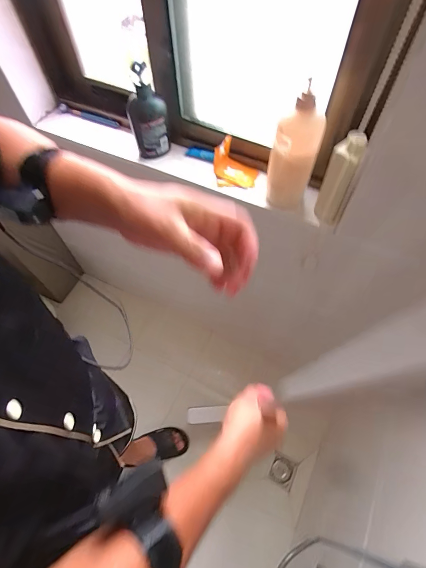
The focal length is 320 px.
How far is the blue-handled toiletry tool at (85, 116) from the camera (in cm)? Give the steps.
Edge pixels: (58, 106), (120, 126)
Physical size parallel to the image plane ≈ 17.0 cm
Size in the image = √((120 − 58)² + (126 − 106)²) = 65 px
Distance from the camera = focal length × physical size ÷ size in the image = 320 × 17.0 ÷ 65 = 83.7 cm
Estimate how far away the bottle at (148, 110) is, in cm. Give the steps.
Edge pixels: (137, 61), (154, 159)
Physical size parallel to the image plane ≈ 21.4 cm
Size in the image = √((154 − 137)² + (159 − 61)²) = 99 px
Distance from the camera = focal length × physical size ÷ size in the image = 320 × 21.4 ÷ 99 = 69.2 cm
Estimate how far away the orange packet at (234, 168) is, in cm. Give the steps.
Edge pixels: (228, 135), (228, 186)
Physical size parallel to the image plane ≈ 11.9 cm
Size in the image = 186 − 135 = 51 px
Distance from the camera = focal length × physical size ÷ size in the image = 320 × 11.9 ÷ 51 = 74.7 cm
